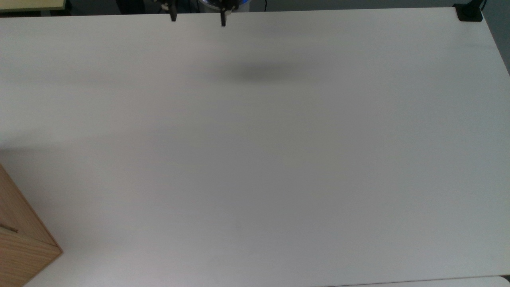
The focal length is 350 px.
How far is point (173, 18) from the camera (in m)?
0.650
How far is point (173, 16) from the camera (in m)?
0.645
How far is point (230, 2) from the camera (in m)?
0.598
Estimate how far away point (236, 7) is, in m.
0.606
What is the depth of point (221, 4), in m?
0.605
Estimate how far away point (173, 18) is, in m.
0.650
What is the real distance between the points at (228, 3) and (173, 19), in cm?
11.3
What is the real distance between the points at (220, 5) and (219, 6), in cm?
0.3
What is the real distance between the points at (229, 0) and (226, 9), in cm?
2.6
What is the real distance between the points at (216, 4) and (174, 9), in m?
0.092
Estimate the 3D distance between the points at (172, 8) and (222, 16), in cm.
9.1
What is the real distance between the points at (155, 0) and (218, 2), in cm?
11.1
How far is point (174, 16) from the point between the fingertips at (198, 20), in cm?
4.4
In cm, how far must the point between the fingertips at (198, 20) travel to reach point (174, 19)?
4.4
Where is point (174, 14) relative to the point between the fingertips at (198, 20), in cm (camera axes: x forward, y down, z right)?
-0.8, -0.7, -4.3
